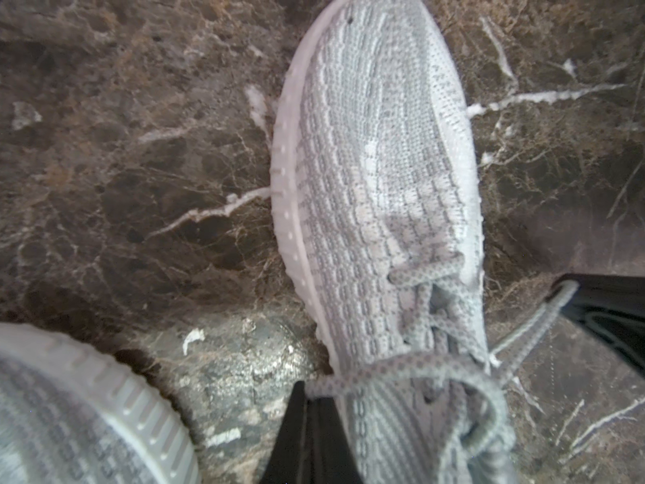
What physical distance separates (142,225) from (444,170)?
11.7 centimetres

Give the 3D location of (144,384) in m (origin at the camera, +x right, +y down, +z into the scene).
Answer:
(-0.074, 0.056, 0.109)

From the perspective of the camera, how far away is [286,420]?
0.074 metres

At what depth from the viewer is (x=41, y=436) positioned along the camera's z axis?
80mm

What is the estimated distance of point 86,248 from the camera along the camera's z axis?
103 millimetres

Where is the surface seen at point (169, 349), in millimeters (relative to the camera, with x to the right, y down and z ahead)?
(-69, 45, 118)

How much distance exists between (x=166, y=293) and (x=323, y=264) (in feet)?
0.237

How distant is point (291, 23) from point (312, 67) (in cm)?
3.6

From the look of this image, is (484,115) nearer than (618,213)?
Yes

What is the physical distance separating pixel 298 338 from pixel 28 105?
0.137 m

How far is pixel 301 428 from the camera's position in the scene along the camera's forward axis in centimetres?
7.2

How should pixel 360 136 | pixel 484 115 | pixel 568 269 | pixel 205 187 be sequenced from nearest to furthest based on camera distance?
pixel 360 136 → pixel 205 187 → pixel 484 115 → pixel 568 269

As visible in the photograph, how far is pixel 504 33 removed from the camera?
14.4 cm

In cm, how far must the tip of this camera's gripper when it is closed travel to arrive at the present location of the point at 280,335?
4.1

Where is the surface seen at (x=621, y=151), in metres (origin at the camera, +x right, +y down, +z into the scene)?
(0.190, -0.054, 0.181)

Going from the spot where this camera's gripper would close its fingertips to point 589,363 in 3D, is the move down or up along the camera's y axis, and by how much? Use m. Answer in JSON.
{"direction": "down", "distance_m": 0.031}

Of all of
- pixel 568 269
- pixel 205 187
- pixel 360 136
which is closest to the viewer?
pixel 360 136

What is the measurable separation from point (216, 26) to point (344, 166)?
0.077 meters

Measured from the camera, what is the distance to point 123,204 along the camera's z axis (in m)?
0.105

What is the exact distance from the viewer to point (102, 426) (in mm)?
92

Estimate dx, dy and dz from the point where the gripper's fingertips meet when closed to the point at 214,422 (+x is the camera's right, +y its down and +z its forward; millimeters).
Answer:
(-48, 31, 33)

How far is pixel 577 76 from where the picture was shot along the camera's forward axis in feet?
0.531

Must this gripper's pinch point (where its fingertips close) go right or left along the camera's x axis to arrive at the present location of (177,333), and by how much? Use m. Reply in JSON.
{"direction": "left", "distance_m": 0.061}

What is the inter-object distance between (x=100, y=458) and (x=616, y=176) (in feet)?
0.989

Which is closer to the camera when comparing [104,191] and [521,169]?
[104,191]

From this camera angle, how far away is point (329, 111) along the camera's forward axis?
0.091m

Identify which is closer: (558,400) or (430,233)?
(430,233)
